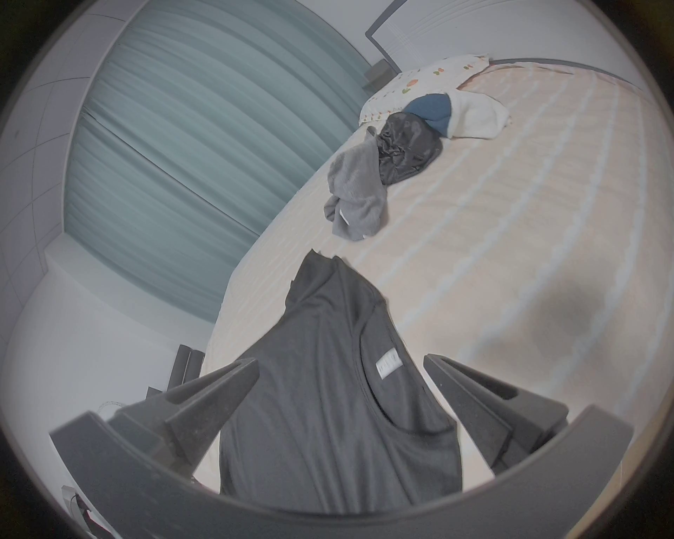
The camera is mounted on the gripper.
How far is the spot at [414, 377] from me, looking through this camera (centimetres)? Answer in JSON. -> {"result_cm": 16.9}
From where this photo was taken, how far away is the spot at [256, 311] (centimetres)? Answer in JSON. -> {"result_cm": 57.9}
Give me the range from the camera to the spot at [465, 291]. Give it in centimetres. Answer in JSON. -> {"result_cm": 17.8}
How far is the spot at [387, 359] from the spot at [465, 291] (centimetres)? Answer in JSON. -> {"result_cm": 11.9}
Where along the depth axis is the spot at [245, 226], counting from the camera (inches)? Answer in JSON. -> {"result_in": 59.3}
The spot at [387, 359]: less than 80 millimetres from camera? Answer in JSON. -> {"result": false}
